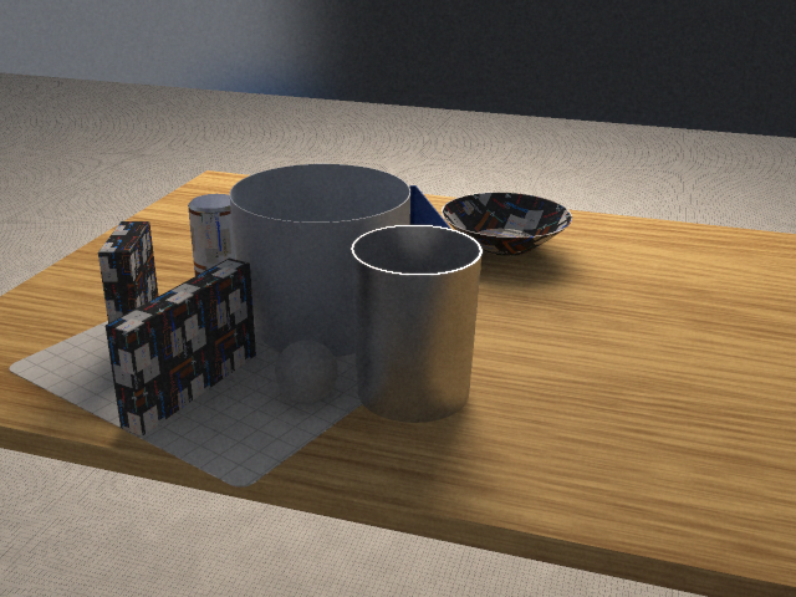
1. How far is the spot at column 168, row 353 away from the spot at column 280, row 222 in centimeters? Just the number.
18.1
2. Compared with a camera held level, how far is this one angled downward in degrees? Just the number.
26
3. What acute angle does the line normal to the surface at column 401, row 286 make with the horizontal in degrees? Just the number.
1
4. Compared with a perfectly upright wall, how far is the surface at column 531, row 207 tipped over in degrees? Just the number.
46
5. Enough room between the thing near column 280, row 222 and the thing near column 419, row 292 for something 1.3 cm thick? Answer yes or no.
yes
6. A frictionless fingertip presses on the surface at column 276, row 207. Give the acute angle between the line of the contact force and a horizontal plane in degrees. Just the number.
3
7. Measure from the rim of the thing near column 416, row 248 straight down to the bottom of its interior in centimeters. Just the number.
16.5
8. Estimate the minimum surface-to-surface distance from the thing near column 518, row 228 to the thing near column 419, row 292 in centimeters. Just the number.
29.4
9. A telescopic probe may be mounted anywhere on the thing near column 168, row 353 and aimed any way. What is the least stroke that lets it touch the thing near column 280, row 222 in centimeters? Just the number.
0.7
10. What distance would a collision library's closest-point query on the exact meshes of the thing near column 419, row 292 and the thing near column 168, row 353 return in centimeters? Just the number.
13.3
